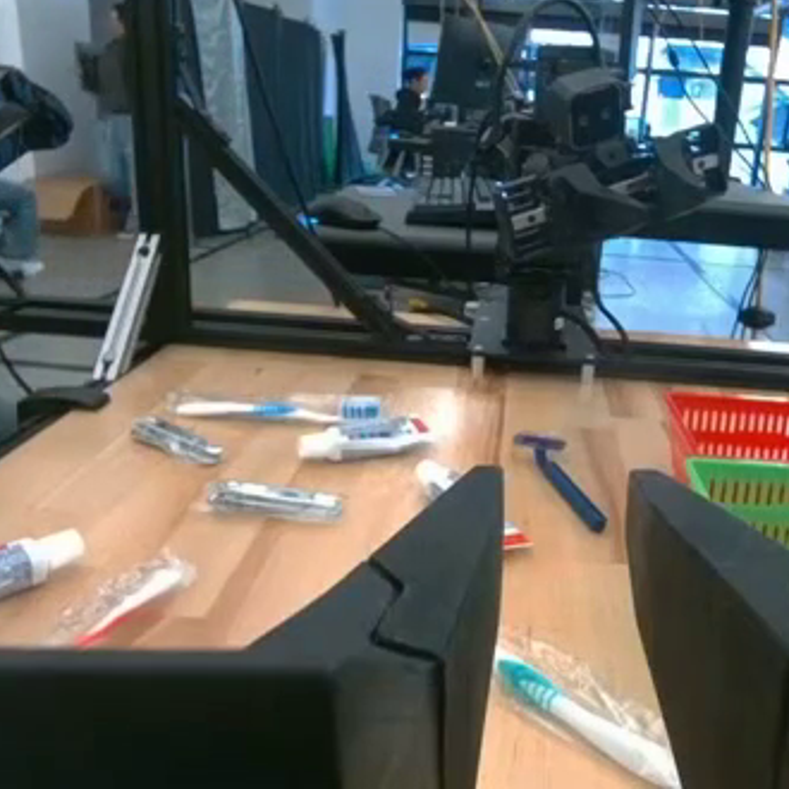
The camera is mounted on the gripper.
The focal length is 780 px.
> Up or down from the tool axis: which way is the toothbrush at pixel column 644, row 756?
down
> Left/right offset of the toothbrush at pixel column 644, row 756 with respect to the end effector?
right by 4.3 centimeters
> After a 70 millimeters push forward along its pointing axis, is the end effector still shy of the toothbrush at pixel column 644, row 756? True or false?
true
